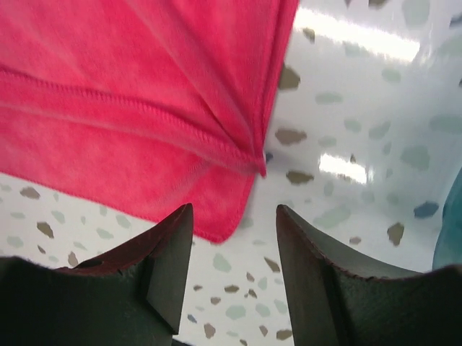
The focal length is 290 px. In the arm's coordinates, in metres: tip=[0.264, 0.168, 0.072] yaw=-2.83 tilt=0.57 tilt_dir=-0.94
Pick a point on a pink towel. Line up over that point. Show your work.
Pink towel: at (137, 101)
Where the gripper would land: (250, 176)
Gap right in the image ≈ -0.079 m
Gap up in the image ≈ 0.051 m
Image right, in the arm's axes = (cos(yaw), sin(yaw)) = (cos(-2.83), sin(-2.83)) = (-0.952, -0.307)
Image up, in the arm's axes = (-sin(yaw), cos(yaw)) = (0.307, -0.952)
Move = gap right * image right + gap up * image up = -0.079 * (-0.952, -0.307) + 0.051 * (0.307, -0.952) = (0.091, -0.024) m
New position = tip + move = (0.264, 0.168) + (0.091, -0.024) = (0.355, 0.144) m
Length of the move = sqrt(0.091^2 + (-0.024)^2) = 0.094 m
Lined up before the move (within 0.02 m)? 0.094 >= 0.02, so no
